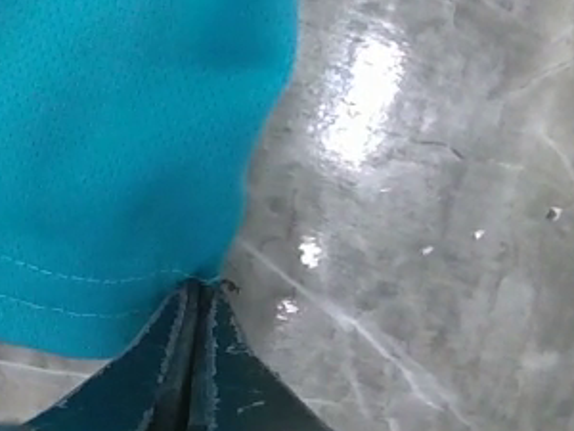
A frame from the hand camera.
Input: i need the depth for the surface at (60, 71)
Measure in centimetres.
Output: 12.7 cm.
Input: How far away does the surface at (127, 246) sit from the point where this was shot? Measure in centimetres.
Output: 14.2 cm.
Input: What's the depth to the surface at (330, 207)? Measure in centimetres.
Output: 14.9 cm.
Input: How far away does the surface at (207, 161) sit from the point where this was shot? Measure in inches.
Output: 5.4 in.
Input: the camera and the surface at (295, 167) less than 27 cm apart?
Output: Yes.
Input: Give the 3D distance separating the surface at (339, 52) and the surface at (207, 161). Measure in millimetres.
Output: 31 mm.
